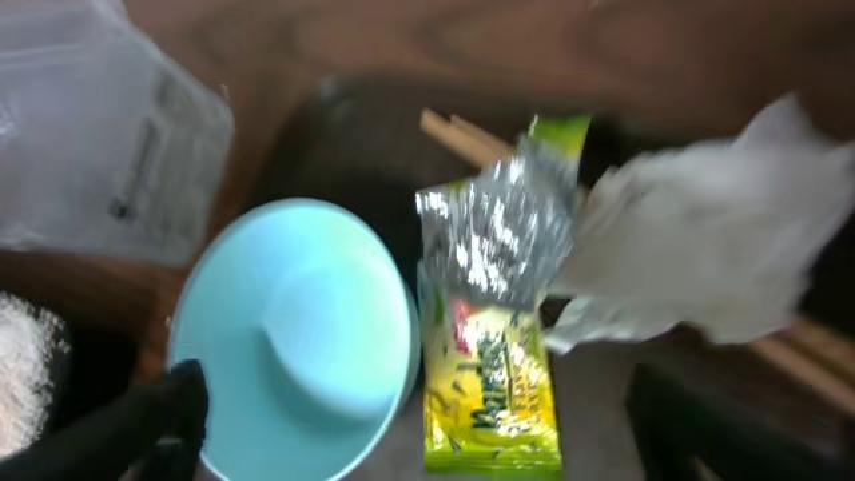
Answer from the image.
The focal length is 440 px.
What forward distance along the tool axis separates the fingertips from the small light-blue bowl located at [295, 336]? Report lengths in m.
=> Roughly 0.113 meters.
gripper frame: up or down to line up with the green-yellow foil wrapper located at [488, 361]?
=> Down.
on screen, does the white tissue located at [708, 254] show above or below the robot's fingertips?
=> Above.
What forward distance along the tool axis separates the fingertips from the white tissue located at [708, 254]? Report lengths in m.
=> Roughly 0.063 meters.
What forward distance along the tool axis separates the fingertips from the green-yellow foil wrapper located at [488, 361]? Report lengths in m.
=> Roughly 0.076 meters.
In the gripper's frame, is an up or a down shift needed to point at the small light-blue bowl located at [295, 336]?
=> Down.
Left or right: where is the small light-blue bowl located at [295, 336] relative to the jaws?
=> Left.
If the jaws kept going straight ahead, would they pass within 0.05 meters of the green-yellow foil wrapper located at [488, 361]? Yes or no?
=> No.
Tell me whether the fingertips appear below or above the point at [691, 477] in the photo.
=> Above.
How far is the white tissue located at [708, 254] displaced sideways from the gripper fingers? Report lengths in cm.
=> 9.9 centimeters right.
